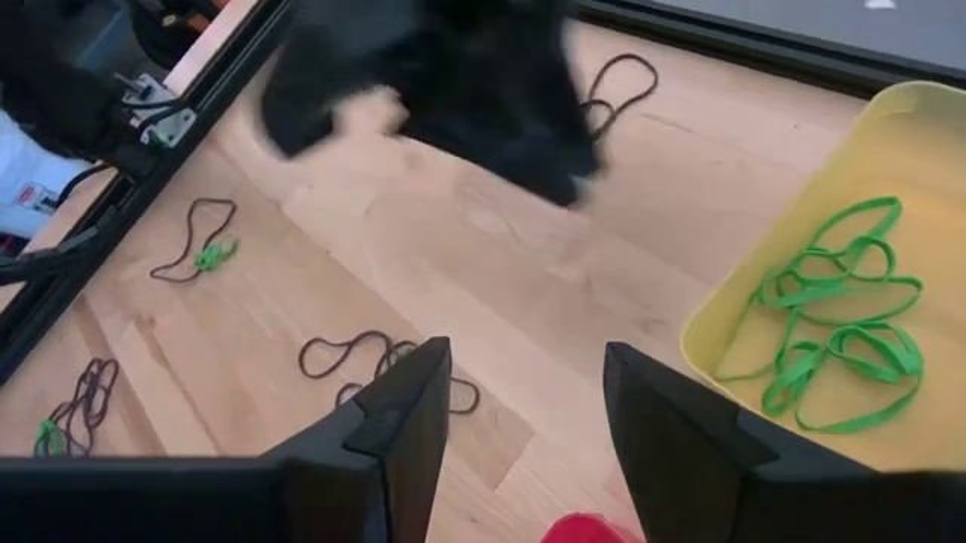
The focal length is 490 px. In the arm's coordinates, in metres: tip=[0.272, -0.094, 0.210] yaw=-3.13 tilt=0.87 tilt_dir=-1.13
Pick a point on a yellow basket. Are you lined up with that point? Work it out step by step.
Yellow basket: pixel (900, 156)
Going straight down, the gripper lands at: (663, 436)
Error right in the image: about 0.152 m
Error up in the image: about 0.148 m
Image right, in the arm's axes = (cos(yaw), sin(yaw)) = (cos(-3.13), sin(-3.13)) = (-1.000, -0.012)
Image up, in the arm's axes = (-sin(yaw), cos(yaw)) = (0.012, -1.000)
Move = error right * image right + error up * image up = 0.152 * (-1.000, -0.012) + 0.148 * (0.012, -1.000) = (-0.150, -0.150) m
Target = tip + move = (0.272, -0.094) + (-0.150, -0.150) = (0.122, -0.244) m
Length of the move = sqrt((-0.150)^2 + (-0.150)^2) = 0.212 m
Lined up (within 0.02 m)? 0.212 >= 0.02, so no
